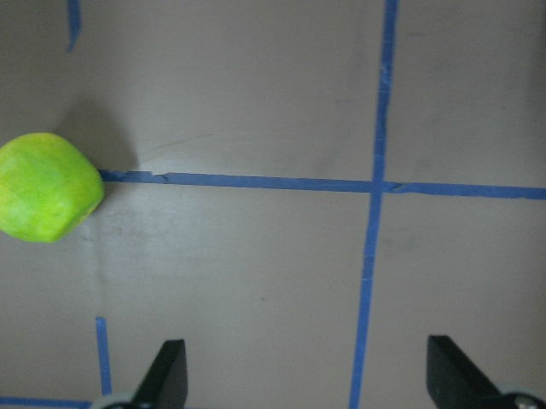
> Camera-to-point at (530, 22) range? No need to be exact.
295 mm.
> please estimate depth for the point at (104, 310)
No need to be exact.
370 mm.
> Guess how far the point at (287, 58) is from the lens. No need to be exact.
307 mm.
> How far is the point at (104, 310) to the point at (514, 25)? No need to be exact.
419 mm.
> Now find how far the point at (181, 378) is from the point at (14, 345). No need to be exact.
339 mm.
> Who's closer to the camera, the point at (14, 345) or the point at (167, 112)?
The point at (167, 112).
